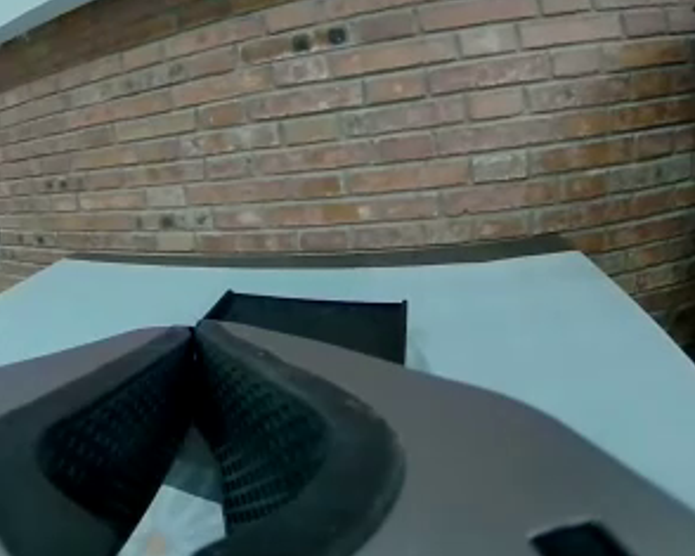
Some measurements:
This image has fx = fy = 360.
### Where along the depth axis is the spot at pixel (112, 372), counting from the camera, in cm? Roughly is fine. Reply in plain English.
The camera is separated from the spot at pixel (112, 372) by 7 cm.

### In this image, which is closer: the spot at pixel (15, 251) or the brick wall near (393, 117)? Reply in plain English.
Depth-wise, of the spot at pixel (15, 251) and the brick wall near (393, 117), the nearer is the brick wall near (393, 117).

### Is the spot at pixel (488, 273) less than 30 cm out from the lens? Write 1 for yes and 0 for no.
0

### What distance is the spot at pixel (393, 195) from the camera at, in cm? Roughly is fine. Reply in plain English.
The spot at pixel (393, 195) lies at roughly 72 cm from the camera.

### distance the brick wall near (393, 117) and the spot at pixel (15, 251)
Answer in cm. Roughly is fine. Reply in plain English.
Measured in 3D, the distance from the brick wall near (393, 117) to the spot at pixel (15, 251) is 121 cm.

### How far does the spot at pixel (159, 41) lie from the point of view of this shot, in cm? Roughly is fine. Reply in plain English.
The distance from the camera to the spot at pixel (159, 41) is 57 cm.

